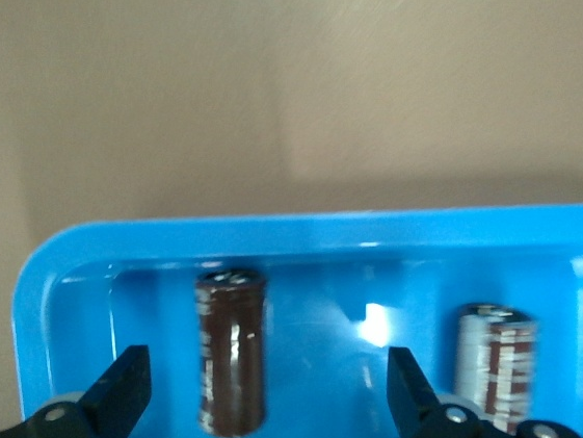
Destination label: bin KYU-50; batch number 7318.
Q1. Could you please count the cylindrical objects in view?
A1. There are two cylindrical objects in view.

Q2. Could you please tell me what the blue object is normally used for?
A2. It is normally used for holding and carrying items.

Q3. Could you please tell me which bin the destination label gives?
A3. The label gives bin KYU-50.

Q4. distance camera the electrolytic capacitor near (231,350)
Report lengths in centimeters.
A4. 14.6

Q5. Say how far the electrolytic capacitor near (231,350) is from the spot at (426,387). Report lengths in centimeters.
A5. 6.7

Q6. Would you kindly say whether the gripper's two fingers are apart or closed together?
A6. The two fingers are apart.

